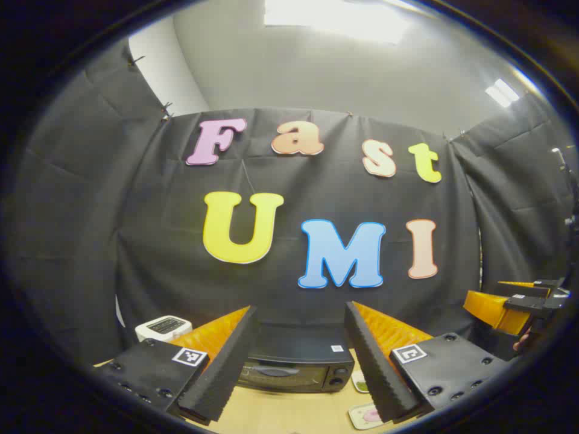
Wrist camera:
1. Find the depth of the point at (374,349).
The point at (374,349) sits about 7.6 cm away.
2. Range to the point at (278,123)?
Around 95.1 cm.
3. Tell me the distance between the point at (139,188) and the point at (374,349).
Somewhere around 115.3 cm.
4. Can you see whether the point at (178,296) or the point at (139,188) is farther from the camera?
The point at (139,188), it's more distant.
